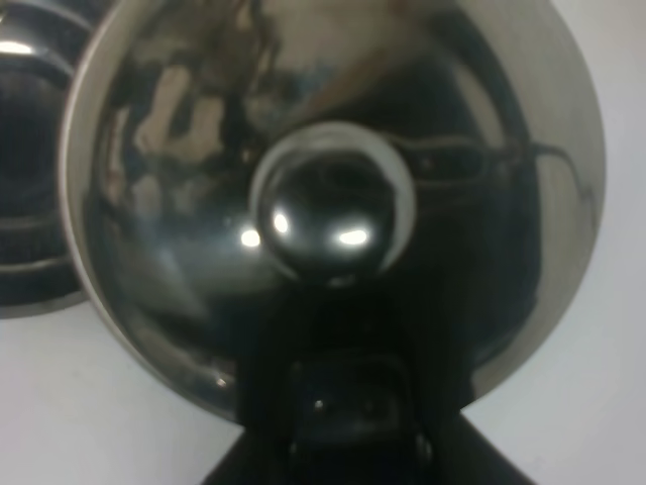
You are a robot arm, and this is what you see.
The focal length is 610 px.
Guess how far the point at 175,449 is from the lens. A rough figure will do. The photo places the point at 175,449 at a depth of 0.22 m.
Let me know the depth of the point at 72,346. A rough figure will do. Measured from the camera, the point at 72,346 is 0.19 m away.
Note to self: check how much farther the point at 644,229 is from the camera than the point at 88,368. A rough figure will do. With the point at 88,368 set to zero depth, the point at 644,229 sits at 0.16 m.
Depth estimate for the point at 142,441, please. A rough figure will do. The estimated depth of the point at 142,441 from the camera is 0.21 m.
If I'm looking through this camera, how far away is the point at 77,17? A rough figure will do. From the lens, the point at 77,17 is about 0.15 m away.
